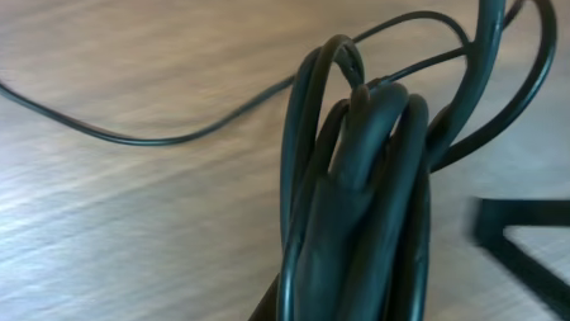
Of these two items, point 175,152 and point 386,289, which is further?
point 175,152

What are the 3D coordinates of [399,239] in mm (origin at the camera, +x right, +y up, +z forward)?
(18, -12, 64)

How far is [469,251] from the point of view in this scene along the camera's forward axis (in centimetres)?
23.8

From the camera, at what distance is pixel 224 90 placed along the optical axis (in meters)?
0.238

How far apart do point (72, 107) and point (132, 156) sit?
0.042m

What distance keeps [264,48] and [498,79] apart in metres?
0.150

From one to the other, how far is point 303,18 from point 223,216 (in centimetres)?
12.6

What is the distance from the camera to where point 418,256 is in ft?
0.203

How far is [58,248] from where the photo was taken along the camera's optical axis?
223 mm

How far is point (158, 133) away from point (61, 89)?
5.7 cm

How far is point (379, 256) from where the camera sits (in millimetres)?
61

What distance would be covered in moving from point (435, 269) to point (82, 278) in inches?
7.55

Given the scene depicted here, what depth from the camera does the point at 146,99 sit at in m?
0.235

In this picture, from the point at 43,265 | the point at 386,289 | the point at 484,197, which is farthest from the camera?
the point at 484,197

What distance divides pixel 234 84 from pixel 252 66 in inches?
0.58

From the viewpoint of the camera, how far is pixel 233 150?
0.235 meters

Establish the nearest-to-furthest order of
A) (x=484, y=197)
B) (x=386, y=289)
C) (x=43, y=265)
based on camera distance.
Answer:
(x=386, y=289) < (x=43, y=265) < (x=484, y=197)

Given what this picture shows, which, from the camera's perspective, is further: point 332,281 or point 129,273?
point 129,273

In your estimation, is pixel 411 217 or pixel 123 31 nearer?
pixel 411 217

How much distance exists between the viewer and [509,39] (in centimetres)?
25.5

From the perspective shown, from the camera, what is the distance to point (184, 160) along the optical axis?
23.2 cm

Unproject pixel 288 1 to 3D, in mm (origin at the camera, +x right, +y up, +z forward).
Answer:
(2, 96, 247)

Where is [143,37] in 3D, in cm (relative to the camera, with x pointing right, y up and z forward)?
(-8.0, 7.0, 23.9)
